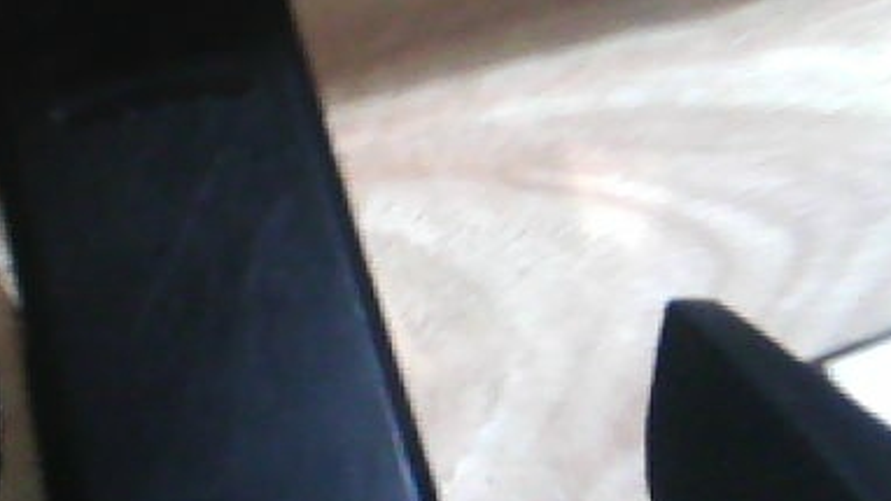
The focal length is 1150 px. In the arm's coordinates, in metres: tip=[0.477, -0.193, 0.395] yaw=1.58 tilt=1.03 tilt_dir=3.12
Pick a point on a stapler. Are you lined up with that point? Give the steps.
Stapler: at (192, 287)
Spot straight below the gripper: (324, 393)
Offset right in the image ≈ -0.015 m
Offset up in the image ≈ 0.010 m
Image right, in the arm's axes = (cos(yaw), sin(yaw)) = (cos(1.58), sin(1.58)) = (-0.009, 1.000)
Image up, in the arm's axes = (-sin(yaw), cos(yaw)) = (-1.000, -0.009)
Move = offset right × image right + offset up × image up = -0.015 × (-0.009, 1.000) + 0.010 × (-1.000, -0.009) = (-0.010, -0.015) m
New position = tip + move = (0.477, -0.193) + (-0.010, -0.015) = (0.467, -0.208) m
Length of the move = √((-0.010)² + (-0.015)²) = 0.018 m
Lined up (within 0.02 m)? 0.018 < 0.02, so yes
